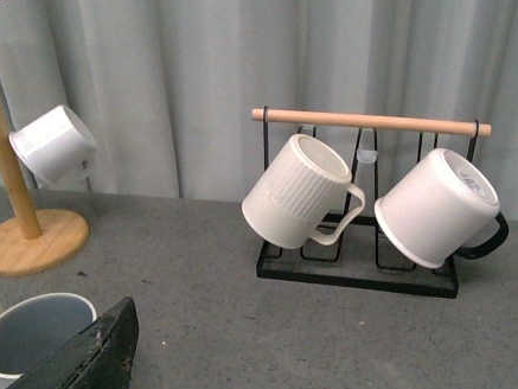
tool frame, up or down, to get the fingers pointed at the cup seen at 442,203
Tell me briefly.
Go down.
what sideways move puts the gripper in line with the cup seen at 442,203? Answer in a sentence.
Measured left/right from the fingertips, the cup seen at 442,203 sits 136 mm to the right.
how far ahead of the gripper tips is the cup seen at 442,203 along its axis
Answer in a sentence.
The approach depth from the fingertips to the cup seen at 442,203 is about 299 mm.
